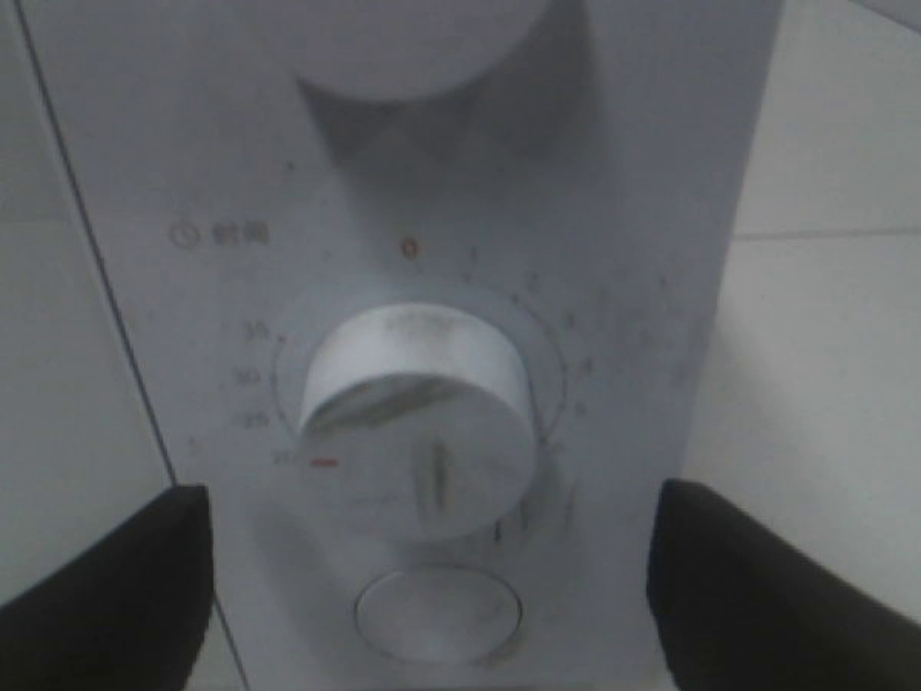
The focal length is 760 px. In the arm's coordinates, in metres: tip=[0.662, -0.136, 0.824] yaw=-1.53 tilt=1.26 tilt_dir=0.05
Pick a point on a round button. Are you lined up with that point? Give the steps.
Round button: pixel (439, 613)
Going straight down, the gripper lands at: (430, 538)
Error right in the picture ≈ 0.002 m
Error up in the picture ≈ 0.017 m (measured parallel to the ground, though from here the point appears below the landing spot)
Picture right, in the arm's axes = (cos(yaw), sin(yaw)) = (cos(-1.53), sin(-1.53)) = (0.041, -0.999)
Picture up, in the arm's axes = (-sin(yaw), cos(yaw)) = (0.999, 0.041)
Move = error right * picture right + error up * picture up = 0.002 * (0.041, -0.999) + 0.017 * (0.999, 0.041) = (0.017, -0.001) m
Goal = tip + move = (0.662, -0.136) + (0.017, -0.001) = (0.679, -0.137) m
Distance to move = sqrt(0.017^2 + (-0.001)^2) = 0.017 m
Lined up (within 0.02 m)? 0.017 < 0.02, so yes
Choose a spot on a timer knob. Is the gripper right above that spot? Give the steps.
Timer knob: pixel (413, 423)
Going straight down, the gripper lands at: (430, 538)
Error right in the picture ≈ -0.002 m
Error up in the picture ≈ 0.004 m
Picture right, in the arm's axes = (cos(yaw), sin(yaw)) = (cos(-1.53), sin(-1.53)) = (0.041, -0.999)
Picture up, in the arm's axes = (-sin(yaw), cos(yaw)) = (0.999, 0.041)
Move = error right * picture right + error up * picture up = -0.002 * (0.041, -0.999) + 0.004 * (0.999, 0.041) = (0.004, 0.002) m
Goal = tip + move = (0.662, -0.136) + (0.004, 0.002) = (0.666, -0.134) m
Distance to move = sqrt(0.004^2 + 0.002^2) = 0.004 m
Lined up (within 0.02 m)? 0.004 < 0.02, so yes
